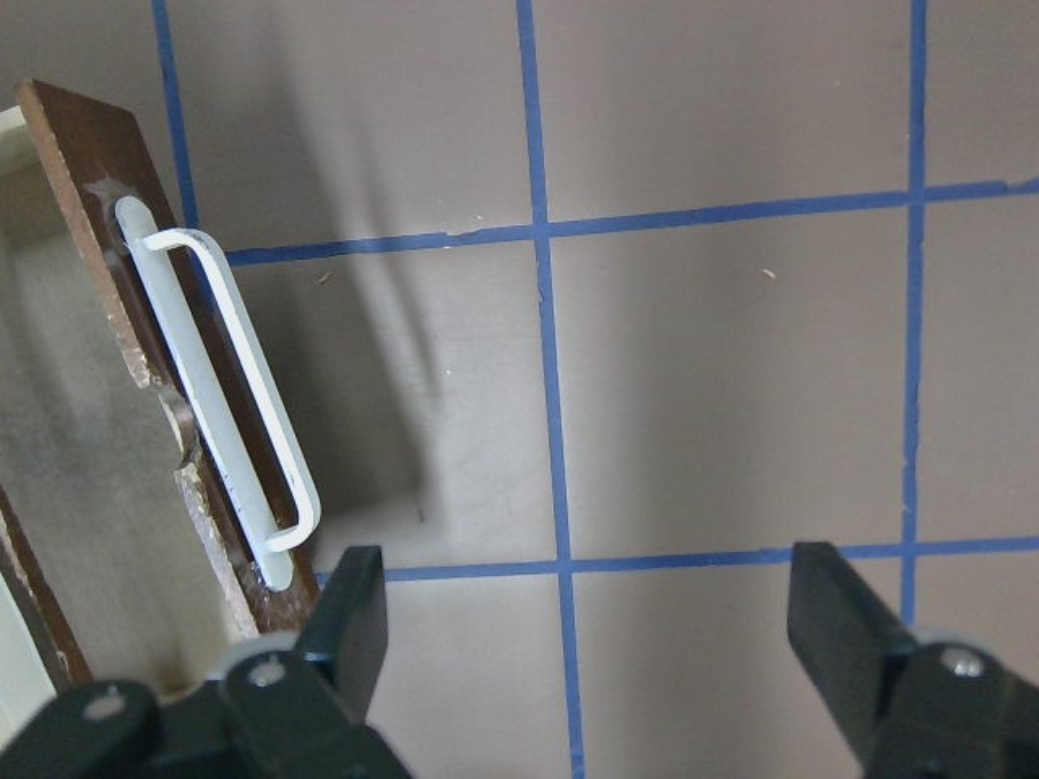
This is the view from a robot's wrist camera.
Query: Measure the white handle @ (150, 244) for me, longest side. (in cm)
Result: 16.4
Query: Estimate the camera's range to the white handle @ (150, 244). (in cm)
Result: 35.5
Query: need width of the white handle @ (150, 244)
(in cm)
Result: 3.9
